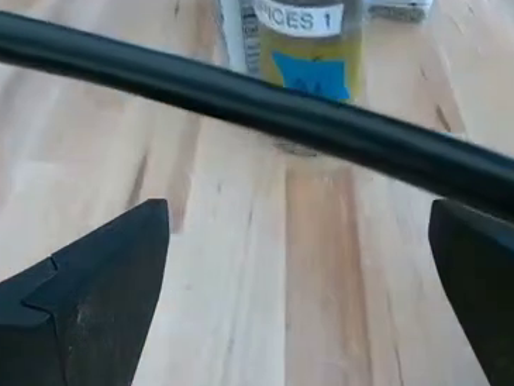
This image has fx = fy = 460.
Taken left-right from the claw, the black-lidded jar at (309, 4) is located 0.8cm to the right.
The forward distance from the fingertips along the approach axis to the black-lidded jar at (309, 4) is 6.8cm.
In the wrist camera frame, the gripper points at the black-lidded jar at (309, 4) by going up.
